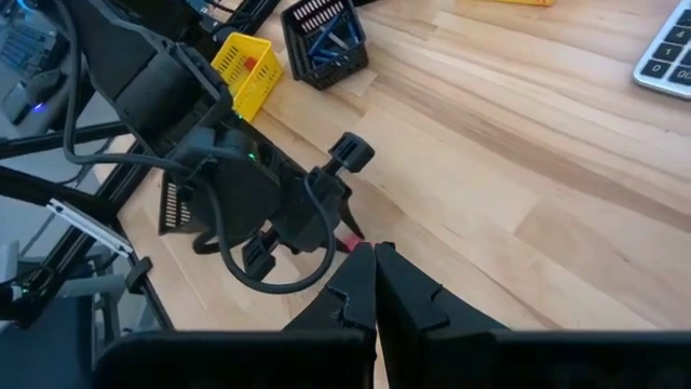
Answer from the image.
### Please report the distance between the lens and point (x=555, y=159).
35.0 centimetres

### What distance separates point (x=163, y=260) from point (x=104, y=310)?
82.7 centimetres

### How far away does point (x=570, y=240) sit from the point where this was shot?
32.0 centimetres

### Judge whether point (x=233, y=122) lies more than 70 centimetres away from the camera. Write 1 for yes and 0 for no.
0

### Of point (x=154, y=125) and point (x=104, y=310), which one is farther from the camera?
Point (x=104, y=310)

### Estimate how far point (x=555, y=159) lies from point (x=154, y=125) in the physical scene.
37.1 centimetres

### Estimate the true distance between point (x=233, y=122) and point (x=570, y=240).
32.2 centimetres

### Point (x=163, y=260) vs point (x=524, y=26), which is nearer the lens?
Point (x=524, y=26)

